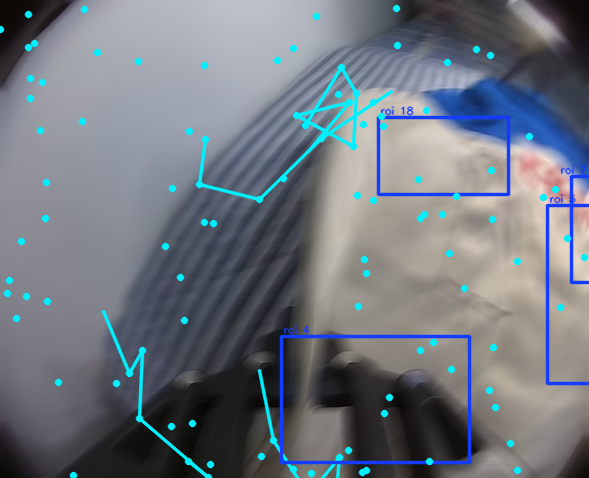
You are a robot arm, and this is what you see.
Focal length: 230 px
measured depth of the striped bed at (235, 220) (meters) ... 0.241
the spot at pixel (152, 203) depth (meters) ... 0.271
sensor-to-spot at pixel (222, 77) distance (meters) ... 0.247
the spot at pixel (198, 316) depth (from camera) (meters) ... 0.216
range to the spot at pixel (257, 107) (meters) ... 0.328
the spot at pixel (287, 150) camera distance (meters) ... 0.256
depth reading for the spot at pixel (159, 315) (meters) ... 0.227
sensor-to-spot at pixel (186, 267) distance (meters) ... 0.237
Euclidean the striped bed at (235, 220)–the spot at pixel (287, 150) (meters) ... 0.106
